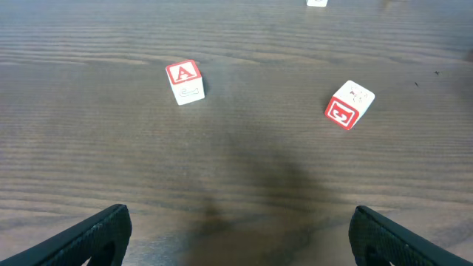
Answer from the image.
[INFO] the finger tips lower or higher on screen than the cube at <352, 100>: lower
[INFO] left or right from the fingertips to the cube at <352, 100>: right
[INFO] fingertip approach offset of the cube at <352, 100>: 5.6 inches
